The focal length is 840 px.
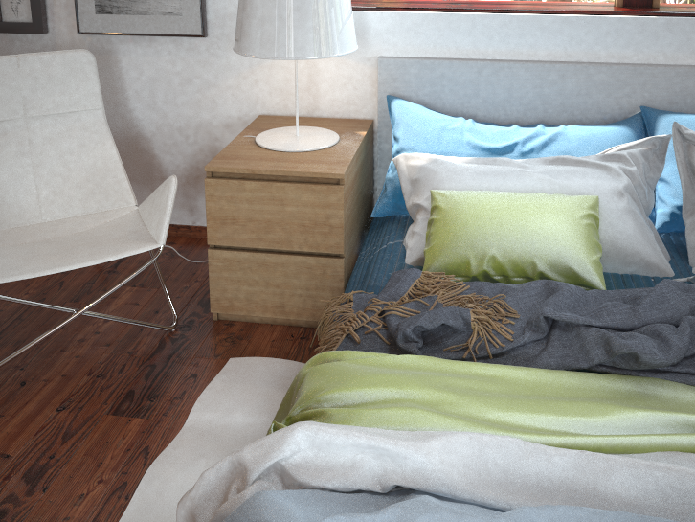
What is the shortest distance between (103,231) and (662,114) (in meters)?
1.83

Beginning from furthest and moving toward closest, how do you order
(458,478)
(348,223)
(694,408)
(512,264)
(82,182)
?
(82,182) > (348,223) > (512,264) > (694,408) > (458,478)

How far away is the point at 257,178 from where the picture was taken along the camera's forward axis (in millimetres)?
2516

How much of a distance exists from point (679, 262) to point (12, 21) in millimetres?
2472

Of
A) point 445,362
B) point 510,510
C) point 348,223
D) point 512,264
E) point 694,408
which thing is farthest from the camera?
point 348,223

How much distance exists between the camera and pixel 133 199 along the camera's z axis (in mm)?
2775

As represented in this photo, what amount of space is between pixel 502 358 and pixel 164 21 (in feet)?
5.99

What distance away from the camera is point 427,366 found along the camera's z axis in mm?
1778

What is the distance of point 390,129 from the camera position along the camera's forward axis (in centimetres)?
297

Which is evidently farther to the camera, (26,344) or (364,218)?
(364,218)

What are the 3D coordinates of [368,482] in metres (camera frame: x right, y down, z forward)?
(0.03, 0.36, 1.49)

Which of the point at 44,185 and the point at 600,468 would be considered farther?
the point at 44,185

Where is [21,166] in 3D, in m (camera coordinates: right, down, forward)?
(-1.06, -0.31, 2.72)

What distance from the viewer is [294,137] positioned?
2731 millimetres

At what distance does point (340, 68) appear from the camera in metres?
2.95

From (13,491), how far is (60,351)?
1.96 feet

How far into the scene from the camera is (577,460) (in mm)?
1524

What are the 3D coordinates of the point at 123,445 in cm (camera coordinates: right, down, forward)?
(-55, 44, 218)

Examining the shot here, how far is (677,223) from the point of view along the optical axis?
256 cm

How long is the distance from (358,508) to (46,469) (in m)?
0.98

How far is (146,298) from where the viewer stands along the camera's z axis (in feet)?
9.41

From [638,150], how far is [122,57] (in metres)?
1.87
